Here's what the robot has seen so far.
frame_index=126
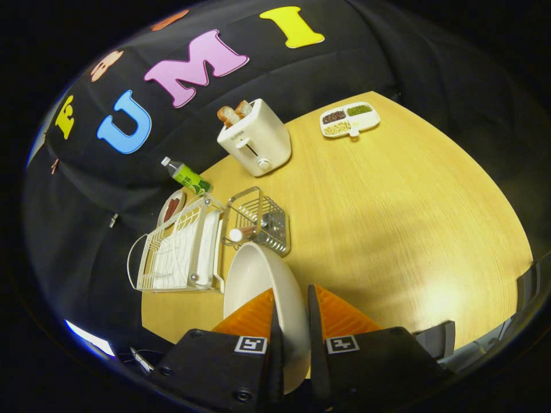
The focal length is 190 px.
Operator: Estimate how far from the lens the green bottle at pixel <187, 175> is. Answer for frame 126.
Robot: 0.558 metres.
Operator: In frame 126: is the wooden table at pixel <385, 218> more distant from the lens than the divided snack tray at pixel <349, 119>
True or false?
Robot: False.
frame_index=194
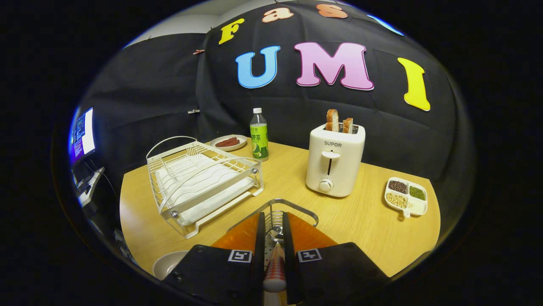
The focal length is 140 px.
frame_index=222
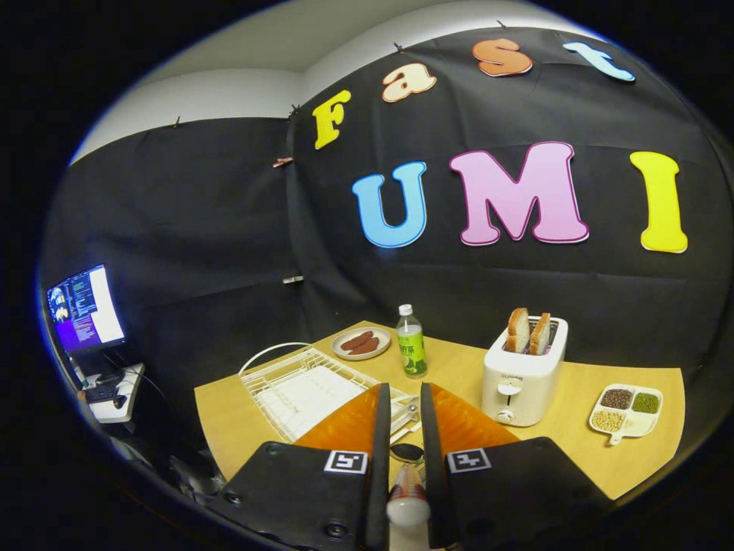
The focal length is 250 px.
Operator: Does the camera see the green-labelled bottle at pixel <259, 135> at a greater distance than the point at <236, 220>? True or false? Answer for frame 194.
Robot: True.
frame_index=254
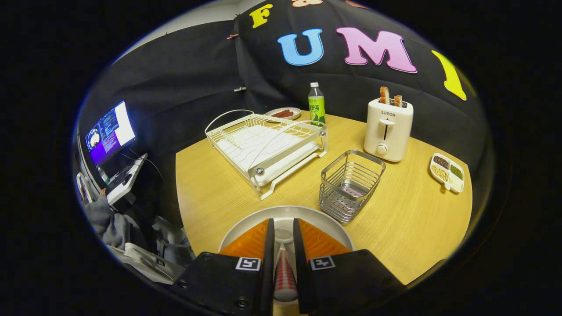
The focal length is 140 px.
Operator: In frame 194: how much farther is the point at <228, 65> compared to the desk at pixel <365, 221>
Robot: 0.492 metres.
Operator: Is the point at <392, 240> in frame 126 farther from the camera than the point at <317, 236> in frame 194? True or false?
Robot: True.
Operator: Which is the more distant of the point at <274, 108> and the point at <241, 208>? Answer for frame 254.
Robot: The point at <274, 108>.
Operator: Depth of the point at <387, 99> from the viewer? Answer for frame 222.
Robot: 0.720 metres.
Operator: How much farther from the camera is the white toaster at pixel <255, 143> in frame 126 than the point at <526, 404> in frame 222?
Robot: 0.125 metres.
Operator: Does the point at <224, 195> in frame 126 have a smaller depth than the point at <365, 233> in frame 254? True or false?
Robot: False.
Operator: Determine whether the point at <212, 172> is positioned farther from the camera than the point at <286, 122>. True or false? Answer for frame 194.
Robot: False.
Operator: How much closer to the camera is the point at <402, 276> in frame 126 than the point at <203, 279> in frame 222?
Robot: 0.764 metres.
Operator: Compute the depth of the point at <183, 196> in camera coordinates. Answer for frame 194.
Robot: 0.298 metres.
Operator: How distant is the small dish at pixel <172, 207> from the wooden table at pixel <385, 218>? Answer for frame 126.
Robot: 0.791 metres.
